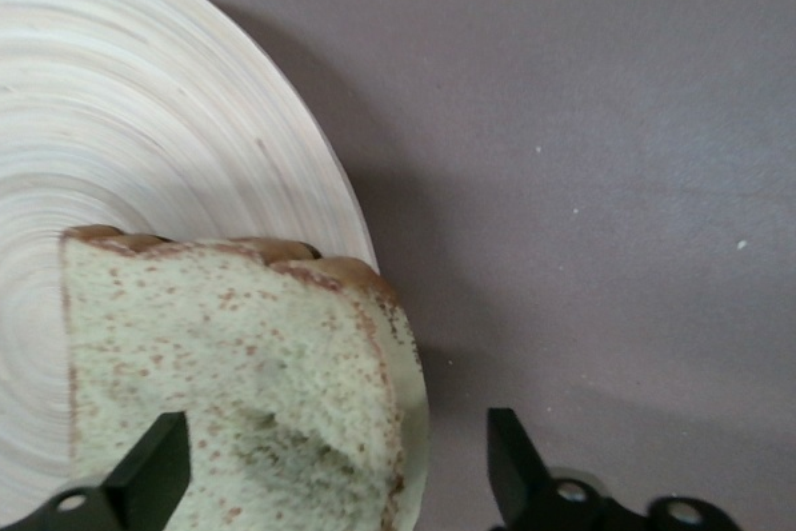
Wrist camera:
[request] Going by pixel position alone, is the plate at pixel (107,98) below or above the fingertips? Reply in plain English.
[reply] In the photo, the plate at pixel (107,98) is above the fingertips.
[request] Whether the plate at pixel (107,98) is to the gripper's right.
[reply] no
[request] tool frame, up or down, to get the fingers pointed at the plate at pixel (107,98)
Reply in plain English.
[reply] The gripper should go up.
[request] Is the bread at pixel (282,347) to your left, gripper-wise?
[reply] yes
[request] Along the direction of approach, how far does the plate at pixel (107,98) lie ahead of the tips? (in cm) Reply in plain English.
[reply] That'd be 3.6 cm.
